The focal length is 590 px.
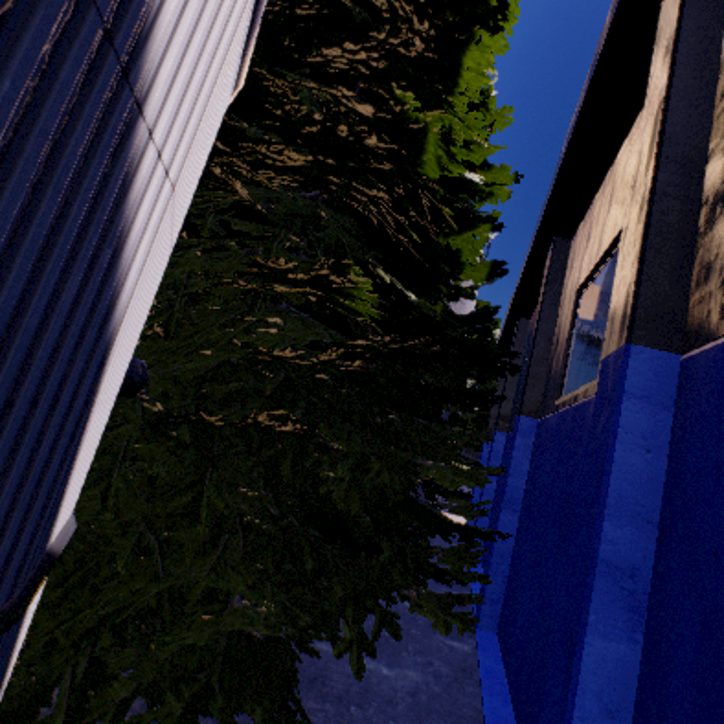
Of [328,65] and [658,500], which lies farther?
[328,65]

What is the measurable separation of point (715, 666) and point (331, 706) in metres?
6.72

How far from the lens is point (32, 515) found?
2329mm

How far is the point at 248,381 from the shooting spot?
21.8ft

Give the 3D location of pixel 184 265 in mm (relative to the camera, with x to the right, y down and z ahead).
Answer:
(-2232, -1296, 7791)

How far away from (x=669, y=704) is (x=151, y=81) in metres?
4.84

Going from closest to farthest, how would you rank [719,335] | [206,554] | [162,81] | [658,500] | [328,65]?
1. [162,81]
2. [719,335]
3. [658,500]
4. [206,554]
5. [328,65]

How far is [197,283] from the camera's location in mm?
7343

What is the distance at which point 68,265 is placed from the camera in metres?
1.81

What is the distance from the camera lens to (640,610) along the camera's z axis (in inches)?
192

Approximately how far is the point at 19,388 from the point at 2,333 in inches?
10.9

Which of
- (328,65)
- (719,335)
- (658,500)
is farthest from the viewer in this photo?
(328,65)

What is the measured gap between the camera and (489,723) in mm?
9538

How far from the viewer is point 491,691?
35.4 feet

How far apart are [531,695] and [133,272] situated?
8869 mm

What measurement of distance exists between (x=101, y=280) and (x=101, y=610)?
4.58 m

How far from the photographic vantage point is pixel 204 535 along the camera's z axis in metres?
6.80

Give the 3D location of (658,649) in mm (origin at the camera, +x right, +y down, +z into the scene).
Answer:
(2255, 2130, 4498)

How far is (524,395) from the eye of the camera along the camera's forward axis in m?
15.0

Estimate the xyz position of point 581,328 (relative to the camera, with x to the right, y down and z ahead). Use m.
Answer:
(4.57, -0.74, 11.68)

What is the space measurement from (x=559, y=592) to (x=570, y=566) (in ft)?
9.79

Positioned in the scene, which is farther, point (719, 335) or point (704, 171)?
point (704, 171)
